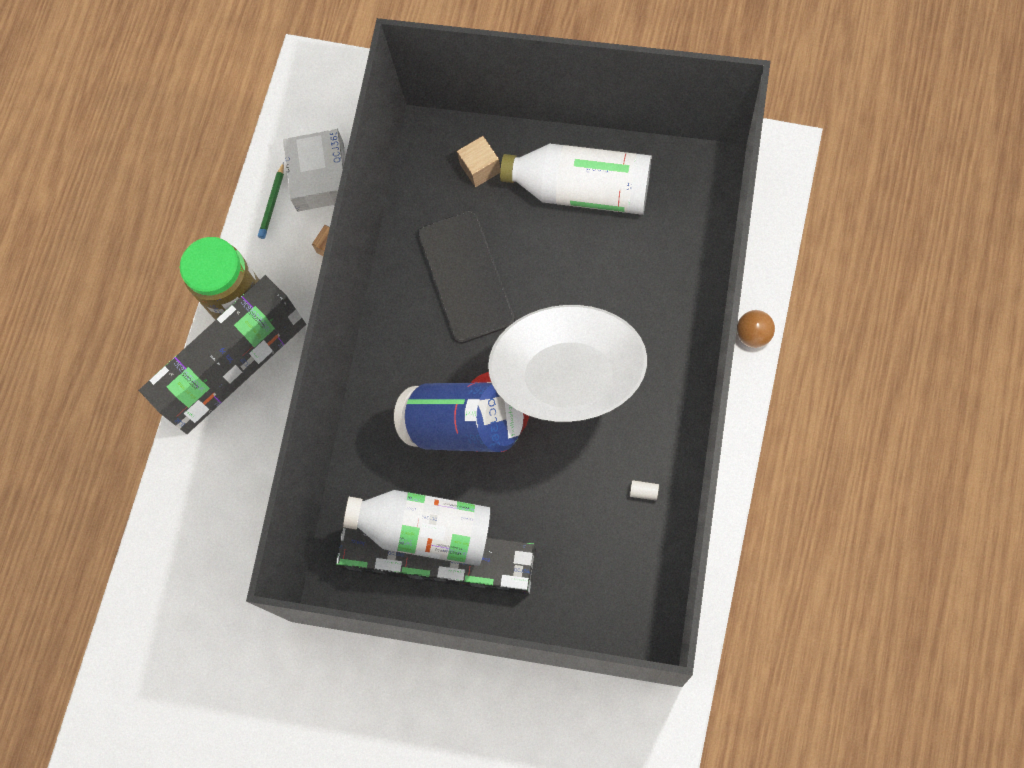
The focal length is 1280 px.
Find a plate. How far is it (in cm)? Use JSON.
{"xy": [567, 363], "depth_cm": 124.3}
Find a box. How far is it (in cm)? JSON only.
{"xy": [223, 355], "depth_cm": 130.2}
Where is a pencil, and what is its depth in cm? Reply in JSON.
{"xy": [271, 203], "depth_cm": 143.4}
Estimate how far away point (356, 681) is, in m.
1.284
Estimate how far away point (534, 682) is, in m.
1.271
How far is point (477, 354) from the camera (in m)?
1.371
